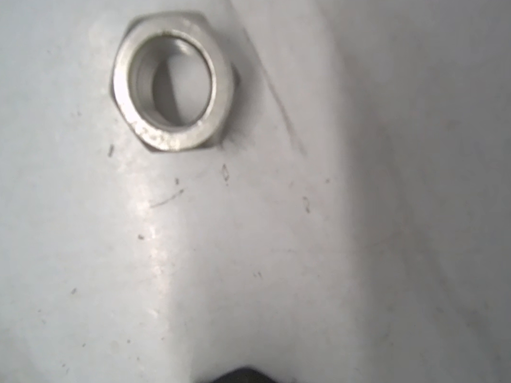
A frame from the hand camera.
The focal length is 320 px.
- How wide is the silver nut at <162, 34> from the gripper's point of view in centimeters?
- roughly 2.4 centimeters
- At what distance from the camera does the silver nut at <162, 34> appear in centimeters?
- roughly 6.2 centimeters
